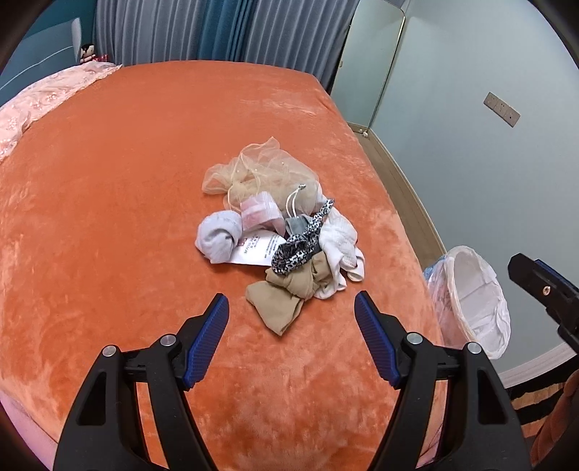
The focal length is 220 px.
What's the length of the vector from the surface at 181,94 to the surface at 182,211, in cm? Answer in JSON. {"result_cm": 57.5}
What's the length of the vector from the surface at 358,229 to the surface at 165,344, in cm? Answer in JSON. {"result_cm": 34.3}
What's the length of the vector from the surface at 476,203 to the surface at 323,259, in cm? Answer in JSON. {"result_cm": 115.1}
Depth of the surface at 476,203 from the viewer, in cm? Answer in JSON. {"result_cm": 86.9}
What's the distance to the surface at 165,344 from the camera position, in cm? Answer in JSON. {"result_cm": 6.8}
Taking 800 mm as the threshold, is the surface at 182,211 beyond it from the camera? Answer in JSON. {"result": false}
